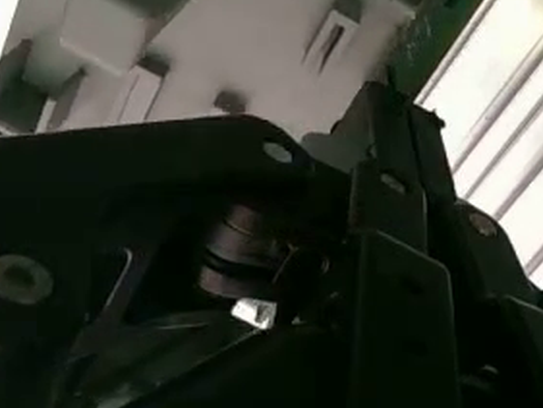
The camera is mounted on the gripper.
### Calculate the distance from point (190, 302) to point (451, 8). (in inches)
Around 3.8in, point to point.

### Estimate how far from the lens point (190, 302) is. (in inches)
The depth is 4.4in.

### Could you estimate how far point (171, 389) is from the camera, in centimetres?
I'd estimate 7.6cm.

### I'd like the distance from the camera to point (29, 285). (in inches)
3.0in from the camera.

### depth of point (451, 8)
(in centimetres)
It's about 16.8cm away.

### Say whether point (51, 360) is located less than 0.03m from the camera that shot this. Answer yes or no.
No

